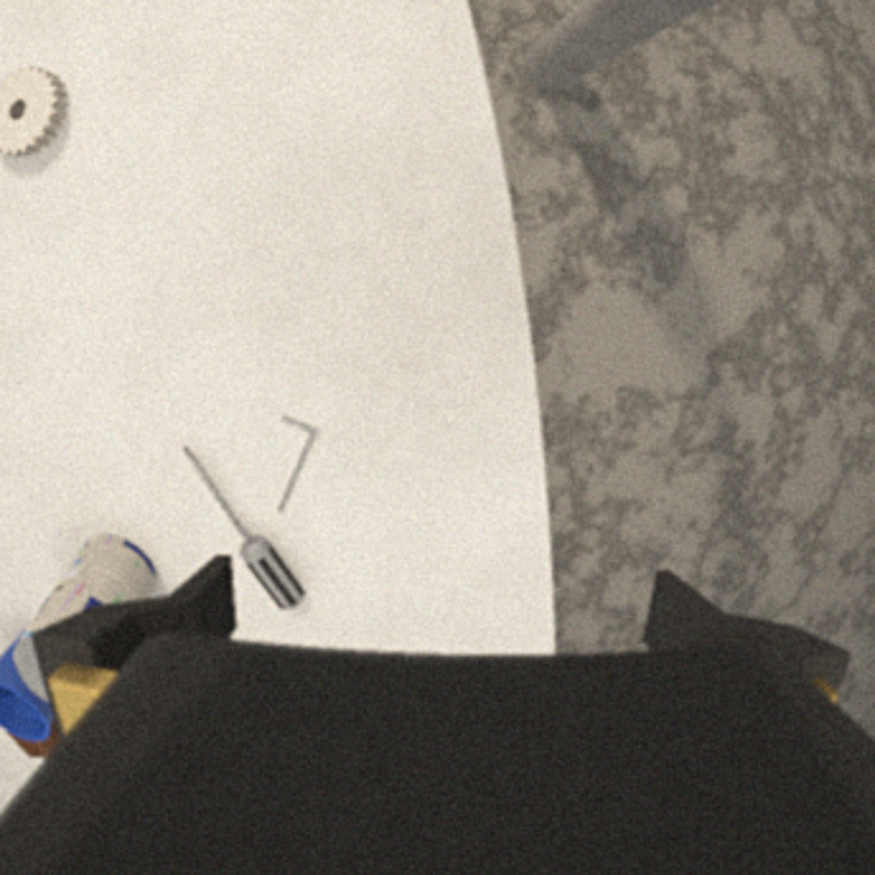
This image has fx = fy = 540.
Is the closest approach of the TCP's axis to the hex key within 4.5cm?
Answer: No
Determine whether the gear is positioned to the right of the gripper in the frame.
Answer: No
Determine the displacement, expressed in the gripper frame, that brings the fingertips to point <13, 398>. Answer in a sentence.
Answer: Relative to the gripper's fingertips, point <13, 398> is positioned 28.6cm to the left, 4.0cm up and 20.2cm forward.
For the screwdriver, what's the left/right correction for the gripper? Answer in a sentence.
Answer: Compared with the fingertips, the screwdriver sits off to the side by 10.9cm to the left.
